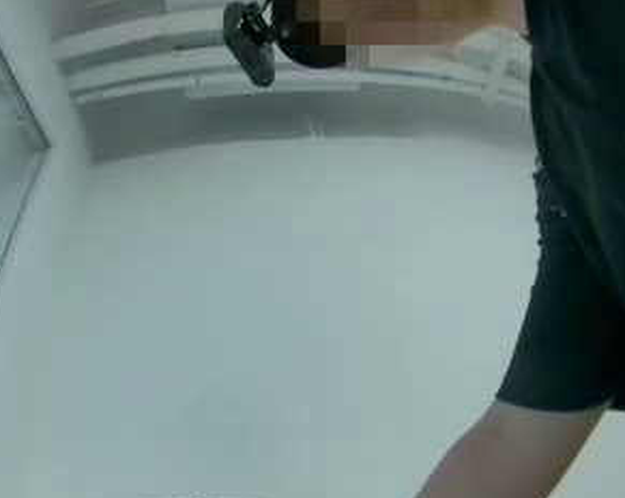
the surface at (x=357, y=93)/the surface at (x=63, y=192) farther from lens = surface at (x=357, y=93)
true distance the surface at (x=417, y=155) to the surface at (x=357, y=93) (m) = 0.63
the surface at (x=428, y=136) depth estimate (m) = 1.82
